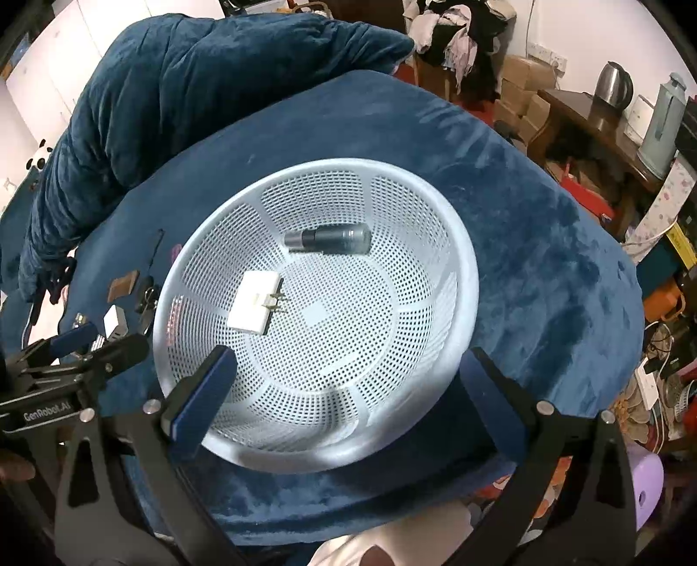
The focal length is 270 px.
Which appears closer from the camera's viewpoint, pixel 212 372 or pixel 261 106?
pixel 212 372

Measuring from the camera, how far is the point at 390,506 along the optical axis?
0.502 ft

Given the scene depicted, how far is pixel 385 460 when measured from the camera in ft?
0.569

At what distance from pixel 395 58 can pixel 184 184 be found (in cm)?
69.8

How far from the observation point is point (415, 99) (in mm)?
444

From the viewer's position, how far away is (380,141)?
377 mm

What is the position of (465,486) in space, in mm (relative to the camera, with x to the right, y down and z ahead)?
(97, 167, 150)

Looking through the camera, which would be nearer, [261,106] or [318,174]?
[318,174]

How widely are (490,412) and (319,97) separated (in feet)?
2.237

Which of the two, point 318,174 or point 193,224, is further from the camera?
point 193,224

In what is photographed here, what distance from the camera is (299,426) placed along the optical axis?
0.186 metres

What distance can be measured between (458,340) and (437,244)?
85mm

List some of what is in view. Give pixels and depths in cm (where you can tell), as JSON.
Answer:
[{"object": "dark spray bottle", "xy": [329, 238], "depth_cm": 26.4}, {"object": "thermos", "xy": [662, 126]}, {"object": "white plug adapter", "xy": [253, 307], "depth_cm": 25.1}, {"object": "purple stool", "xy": [645, 492]}, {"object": "pale blue perforated basket", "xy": [461, 244], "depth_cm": 15.6}, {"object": "kettle", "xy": [614, 84]}]

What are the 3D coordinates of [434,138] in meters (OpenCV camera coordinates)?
(0.138, -0.213, 0.353)

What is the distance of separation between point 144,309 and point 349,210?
327mm

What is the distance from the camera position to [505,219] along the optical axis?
0.248 meters

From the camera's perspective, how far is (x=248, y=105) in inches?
22.52

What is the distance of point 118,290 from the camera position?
0.366 meters
